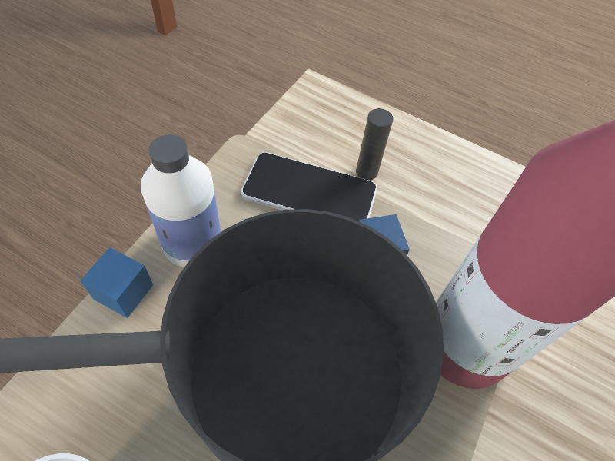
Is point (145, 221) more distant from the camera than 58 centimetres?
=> yep
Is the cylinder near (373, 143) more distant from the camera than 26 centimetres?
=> yep
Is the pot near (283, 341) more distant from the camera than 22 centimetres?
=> yep
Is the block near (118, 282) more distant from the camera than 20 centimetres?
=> yep
